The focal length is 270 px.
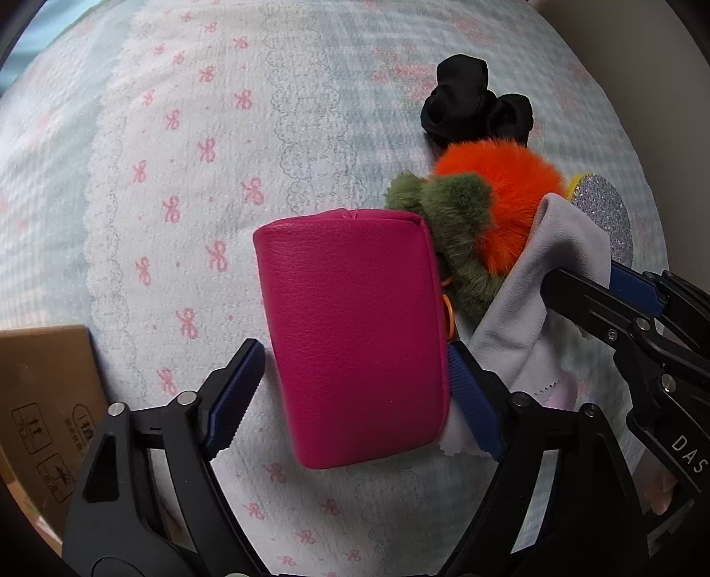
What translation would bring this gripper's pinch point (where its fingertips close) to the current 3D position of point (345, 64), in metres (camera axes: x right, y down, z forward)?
(-0.007, -0.164, 0.003)

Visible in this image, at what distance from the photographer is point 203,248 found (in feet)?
0.387

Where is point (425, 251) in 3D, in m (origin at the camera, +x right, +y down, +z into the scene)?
(0.024, -0.007, 0.092)

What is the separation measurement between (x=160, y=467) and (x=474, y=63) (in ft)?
0.931

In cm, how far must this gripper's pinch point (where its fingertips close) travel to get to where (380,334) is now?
4.7

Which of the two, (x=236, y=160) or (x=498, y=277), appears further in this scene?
(x=236, y=160)

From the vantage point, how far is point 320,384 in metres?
0.083

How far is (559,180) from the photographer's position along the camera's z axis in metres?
0.089

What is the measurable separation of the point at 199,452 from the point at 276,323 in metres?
0.049

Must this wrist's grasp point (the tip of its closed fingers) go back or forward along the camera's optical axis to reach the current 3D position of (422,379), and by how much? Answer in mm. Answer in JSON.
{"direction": "back", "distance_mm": 41}

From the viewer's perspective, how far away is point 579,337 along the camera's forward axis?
14.1cm

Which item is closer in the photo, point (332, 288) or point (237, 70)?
point (332, 288)

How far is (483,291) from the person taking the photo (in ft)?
0.323

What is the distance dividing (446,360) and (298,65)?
0.178 meters

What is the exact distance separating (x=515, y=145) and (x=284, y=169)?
0.108 metres

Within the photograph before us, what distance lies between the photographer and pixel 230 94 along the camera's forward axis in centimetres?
12.3

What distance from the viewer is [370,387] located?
0.085 m

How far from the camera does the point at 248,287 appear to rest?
0.120m

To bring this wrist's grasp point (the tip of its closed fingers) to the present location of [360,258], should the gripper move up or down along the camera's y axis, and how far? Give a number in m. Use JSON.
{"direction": "up", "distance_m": 0.039}

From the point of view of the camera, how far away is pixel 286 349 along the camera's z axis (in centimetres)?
8.6

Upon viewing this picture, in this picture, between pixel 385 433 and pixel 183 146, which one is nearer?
pixel 385 433

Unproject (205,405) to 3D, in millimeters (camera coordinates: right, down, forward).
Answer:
(-45, 39, 65)

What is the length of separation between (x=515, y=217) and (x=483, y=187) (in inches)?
0.70

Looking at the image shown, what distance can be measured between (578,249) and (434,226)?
2.30 inches

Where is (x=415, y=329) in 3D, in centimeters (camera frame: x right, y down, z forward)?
(2.0, 1.9, 9.0)
